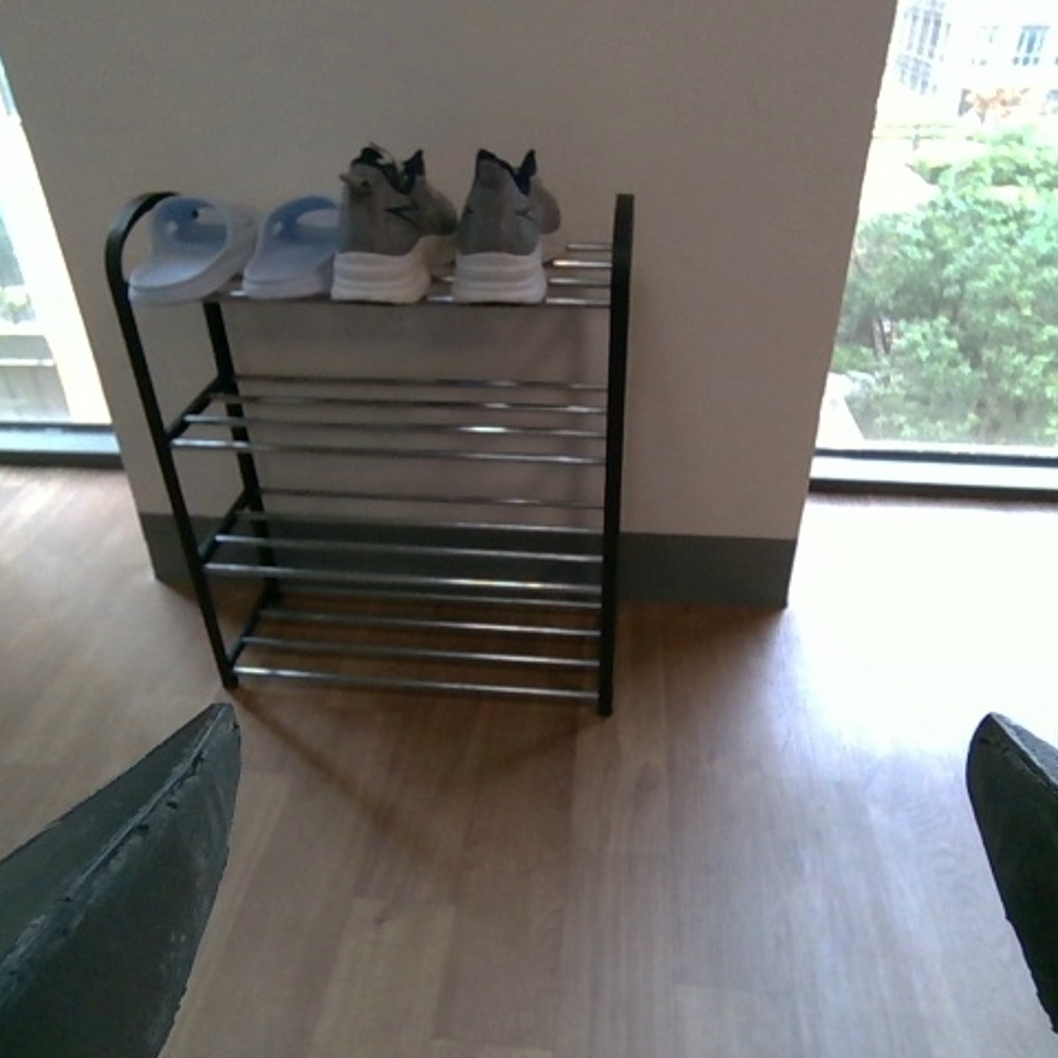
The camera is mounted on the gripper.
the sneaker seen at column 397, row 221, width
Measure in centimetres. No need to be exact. About 10 centimetres.
